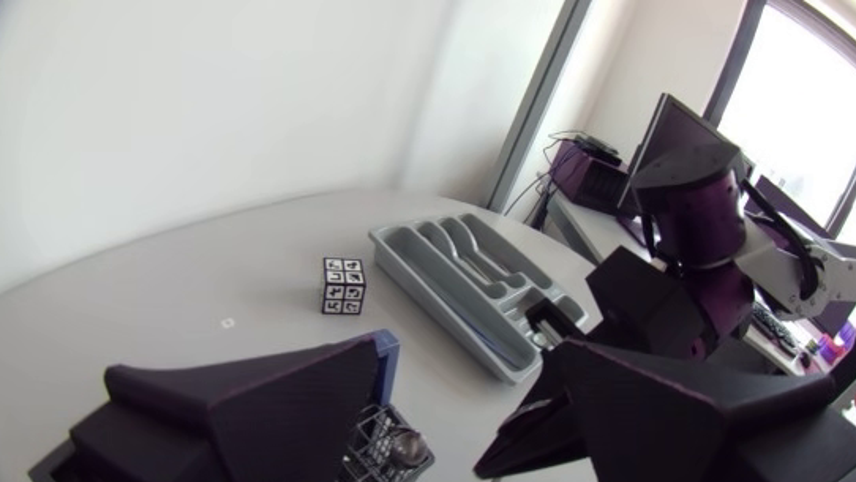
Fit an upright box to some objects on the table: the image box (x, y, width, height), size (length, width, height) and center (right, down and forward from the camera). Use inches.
black and white cube: [321, 258, 45, 56], [2.4, 2.2, 2.4], [-5.1, 2.8, 20.6] in

